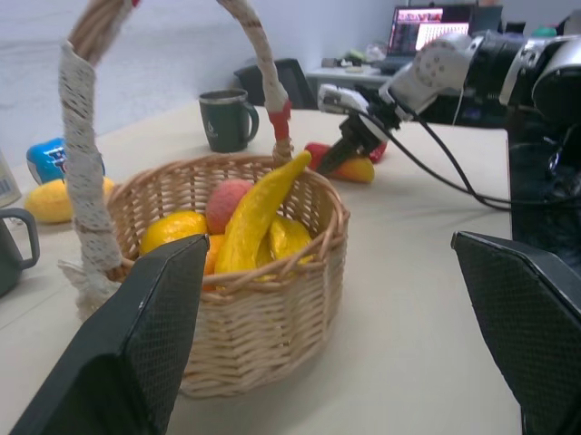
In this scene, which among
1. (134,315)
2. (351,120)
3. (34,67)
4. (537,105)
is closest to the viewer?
(134,315)

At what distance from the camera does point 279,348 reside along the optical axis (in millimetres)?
227

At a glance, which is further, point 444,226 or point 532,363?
point 444,226

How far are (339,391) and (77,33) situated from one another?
25.9 cm

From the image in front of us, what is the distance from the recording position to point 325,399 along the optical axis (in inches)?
9.55

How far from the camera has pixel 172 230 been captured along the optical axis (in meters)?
0.320

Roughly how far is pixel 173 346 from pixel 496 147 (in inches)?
27.73

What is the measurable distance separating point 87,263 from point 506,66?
414 mm

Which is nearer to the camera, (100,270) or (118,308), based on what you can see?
(118,308)

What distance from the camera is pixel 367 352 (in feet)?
0.900

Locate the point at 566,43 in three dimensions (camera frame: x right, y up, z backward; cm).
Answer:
(26.3, 16.8, -33.6)

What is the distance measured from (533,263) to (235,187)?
0.294m

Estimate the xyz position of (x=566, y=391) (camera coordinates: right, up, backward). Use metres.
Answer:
(0.048, -0.030, -0.061)

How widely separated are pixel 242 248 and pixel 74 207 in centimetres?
12.0

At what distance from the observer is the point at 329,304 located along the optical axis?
0.812 ft

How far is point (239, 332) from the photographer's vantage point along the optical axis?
20.9 cm

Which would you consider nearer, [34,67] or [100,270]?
[100,270]

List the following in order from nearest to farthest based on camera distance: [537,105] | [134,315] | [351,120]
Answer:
[134,315], [537,105], [351,120]

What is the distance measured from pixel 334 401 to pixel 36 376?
0.728 feet

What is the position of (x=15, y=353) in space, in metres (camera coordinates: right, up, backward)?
(-0.219, -0.108, -0.284)

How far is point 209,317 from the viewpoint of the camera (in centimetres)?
20.0

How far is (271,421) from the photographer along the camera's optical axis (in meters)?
0.230

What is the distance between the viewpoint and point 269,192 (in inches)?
11.69
